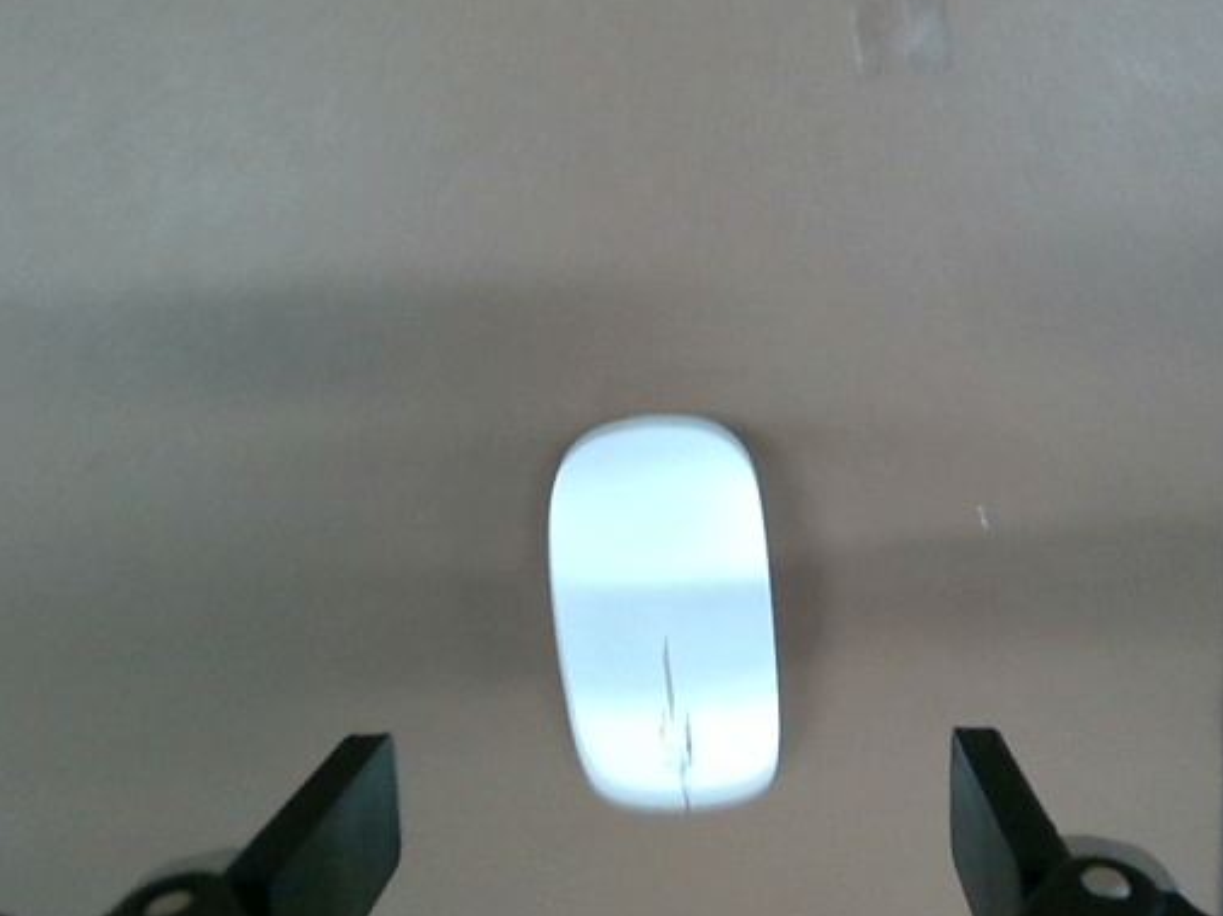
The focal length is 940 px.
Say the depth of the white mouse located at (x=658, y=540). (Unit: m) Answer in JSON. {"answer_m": 0.255}
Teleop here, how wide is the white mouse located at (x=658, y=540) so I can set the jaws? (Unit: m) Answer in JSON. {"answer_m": 0.059}
